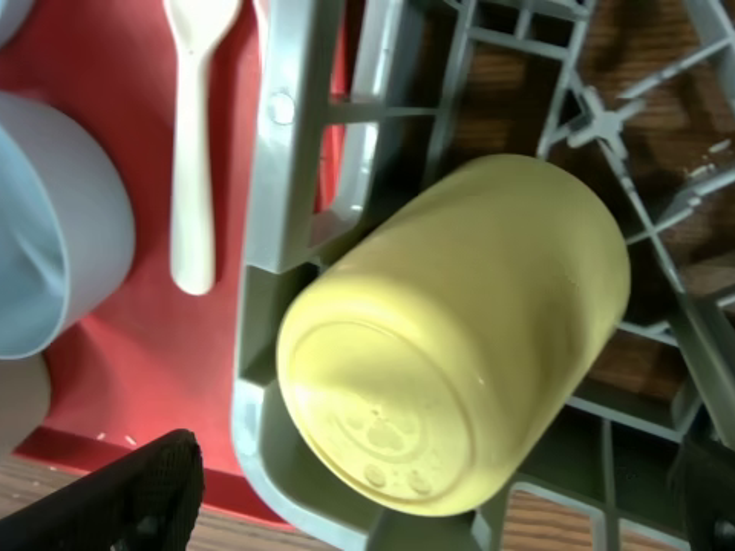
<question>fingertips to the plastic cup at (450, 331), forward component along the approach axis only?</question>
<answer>0.8 centimeters</answer>
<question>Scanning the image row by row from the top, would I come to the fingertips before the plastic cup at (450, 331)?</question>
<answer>No</answer>
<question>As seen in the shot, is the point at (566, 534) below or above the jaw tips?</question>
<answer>Below</answer>
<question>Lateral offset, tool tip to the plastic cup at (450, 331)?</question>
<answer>Right: 0.3 centimeters</answer>
